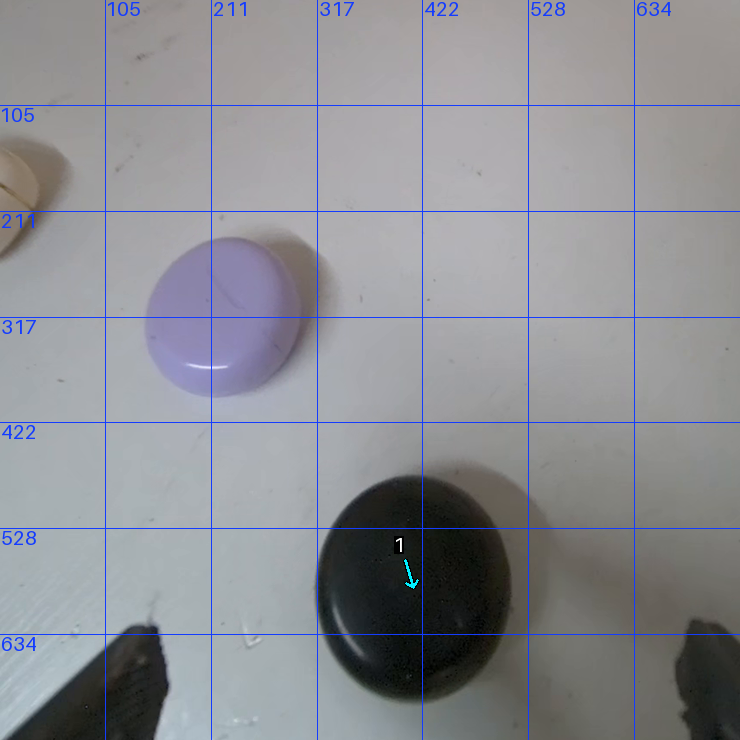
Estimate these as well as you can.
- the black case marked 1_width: 48 mm
